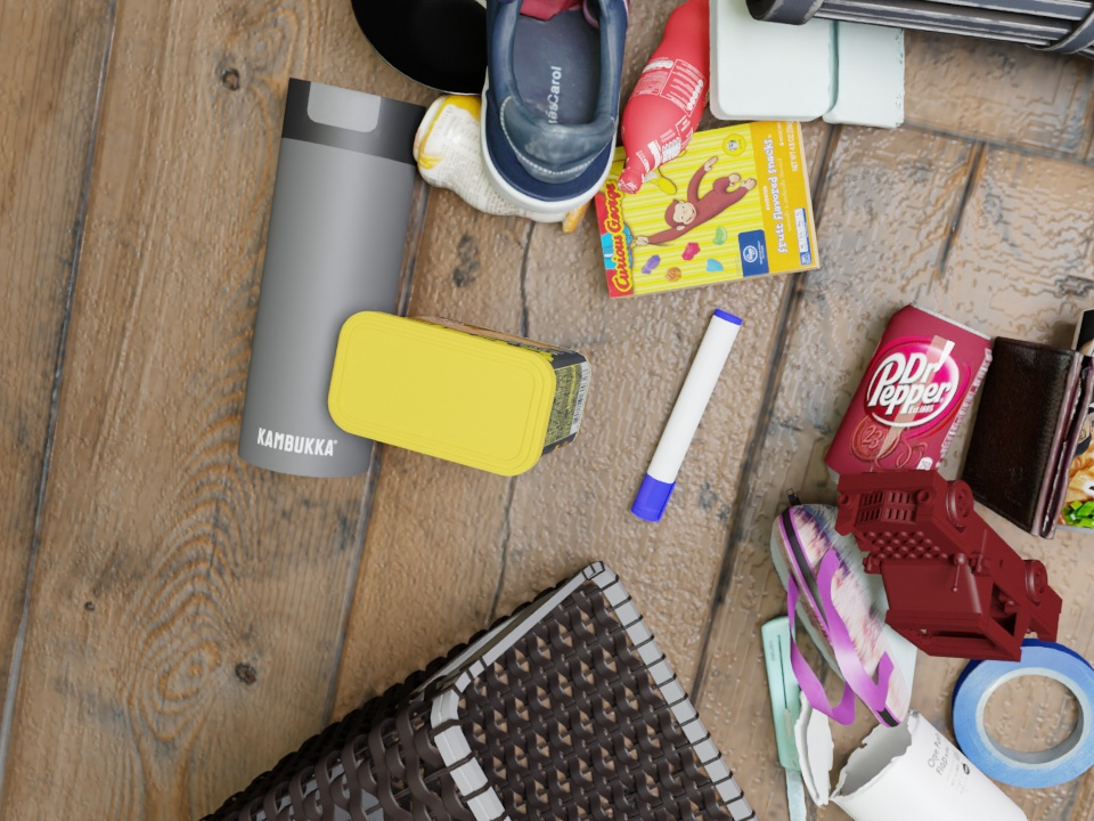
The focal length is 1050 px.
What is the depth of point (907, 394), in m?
0.588
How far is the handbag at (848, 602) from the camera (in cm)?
58.7
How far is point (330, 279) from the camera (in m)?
0.626
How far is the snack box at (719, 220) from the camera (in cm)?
63.9
